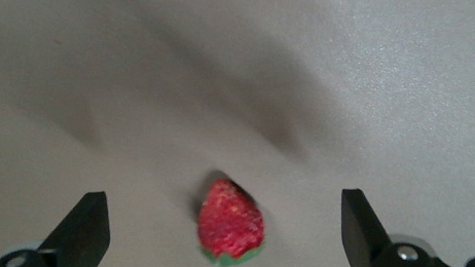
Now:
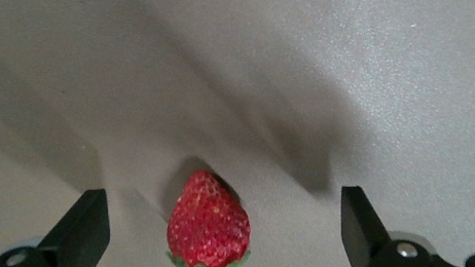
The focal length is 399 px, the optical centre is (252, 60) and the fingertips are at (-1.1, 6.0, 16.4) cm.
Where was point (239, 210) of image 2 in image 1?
[253, 209]
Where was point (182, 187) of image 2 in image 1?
[206, 193]
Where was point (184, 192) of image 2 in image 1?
[208, 197]
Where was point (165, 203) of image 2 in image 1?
[192, 206]
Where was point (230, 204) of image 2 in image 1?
[246, 205]
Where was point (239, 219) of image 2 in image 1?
[253, 216]
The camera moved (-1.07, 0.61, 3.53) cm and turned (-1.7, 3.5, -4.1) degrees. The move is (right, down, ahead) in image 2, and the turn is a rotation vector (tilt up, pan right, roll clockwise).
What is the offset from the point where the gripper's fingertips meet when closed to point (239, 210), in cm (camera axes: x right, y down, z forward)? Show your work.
In image 1: (253, 209)
Lens distortion: small
With the camera's turn undone = (253, 209) rotated by (1.7, -3.5, 4.1) degrees = (219, 195)
Parallax in x = 219 − 239 = -20 px
Pixels from centre = 219 − 252 = -33 px
Depth = (focal length × move right − pixels from centre × move ahead) / parallax = (399 × (-1.07) − (-33) × 3.53) / (-20) = (-426.93 − (-116.49)) / (-20) = -310.44 / (-20) = 15.5 cm
Right of the camera = (x − centre x) × depth / focal length = (239 − 252) × 15.5 / 399 = -0.5 cm
Down from the camera = (y − centre y) × depth / focal length = (210 − 60) × 15.5 / 399 = 5.8 cm
From the fingertips = (right, down, depth) − fingertips = (-0.5, 5.8, 15.5) − (-1.1, 6.0, 16.4) = (0.6, -0.2, -0.9) cm
Would closing now pinch that exact spot? yes
